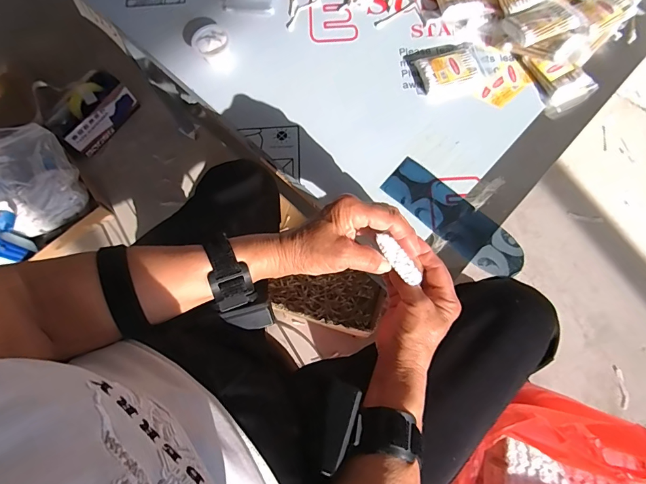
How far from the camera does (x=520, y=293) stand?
424mm

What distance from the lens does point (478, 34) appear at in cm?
53.7

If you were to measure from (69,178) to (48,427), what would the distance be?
0.883 m

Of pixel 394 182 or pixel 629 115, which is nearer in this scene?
pixel 394 182

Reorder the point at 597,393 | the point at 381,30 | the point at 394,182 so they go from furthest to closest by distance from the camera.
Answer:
the point at 597,393 → the point at 381,30 → the point at 394,182

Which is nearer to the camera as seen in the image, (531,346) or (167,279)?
(167,279)

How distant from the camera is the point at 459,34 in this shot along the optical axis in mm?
540

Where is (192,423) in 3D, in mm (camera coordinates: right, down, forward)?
(-89, 124, 256)

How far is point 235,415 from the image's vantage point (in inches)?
11.00

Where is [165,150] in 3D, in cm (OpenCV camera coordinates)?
(-42.9, -25.0, 101.9)

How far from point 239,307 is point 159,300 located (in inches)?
2.94

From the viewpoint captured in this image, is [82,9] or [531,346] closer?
[531,346]

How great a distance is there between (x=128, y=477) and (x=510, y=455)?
0.633 meters

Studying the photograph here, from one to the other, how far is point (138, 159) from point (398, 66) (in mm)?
776

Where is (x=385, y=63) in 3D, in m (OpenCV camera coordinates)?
(0.089, -0.253, 0.531)

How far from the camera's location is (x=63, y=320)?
26.6cm

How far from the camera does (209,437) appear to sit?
0.255m

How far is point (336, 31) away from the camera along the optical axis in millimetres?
550

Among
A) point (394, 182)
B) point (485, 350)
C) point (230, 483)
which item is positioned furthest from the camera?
point (394, 182)

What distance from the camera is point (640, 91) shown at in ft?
3.189

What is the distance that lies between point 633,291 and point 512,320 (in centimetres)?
71.6

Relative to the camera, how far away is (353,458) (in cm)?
29.9

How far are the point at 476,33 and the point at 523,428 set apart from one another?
0.569 metres
